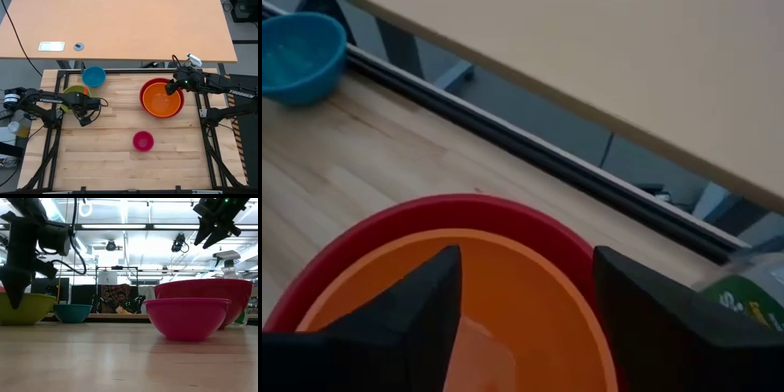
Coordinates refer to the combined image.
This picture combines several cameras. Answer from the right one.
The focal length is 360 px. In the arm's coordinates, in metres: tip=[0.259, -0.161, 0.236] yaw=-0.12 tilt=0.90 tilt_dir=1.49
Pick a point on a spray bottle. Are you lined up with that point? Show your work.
Spray bottle: pixel (767, 296)
Spot straight below the gripper: (521, 352)
Error right in the image ≈ 0.158 m
Error up in the image ≈ 0.022 m
Image right, in the arm's axes = (cos(yaw), sin(yaw)) = (cos(-0.12), sin(-0.12)) = (0.993, -0.120)
Image up, in the arm's axes = (-sin(yaw), cos(yaw)) = (0.120, 0.993)
Move = error right × image right + error up × image up = 0.158 × (0.993, -0.120) + 0.022 × (0.120, 0.993) = (0.160, 0.003) m
New position = tip + move = (0.259, -0.161) + (0.160, 0.003) = (0.419, -0.158) m
Distance to move = √(0.160² + 0.003²) = 0.160 m
Lined up (within 0.02 m)? 0.160 ≥ 0.02, so no
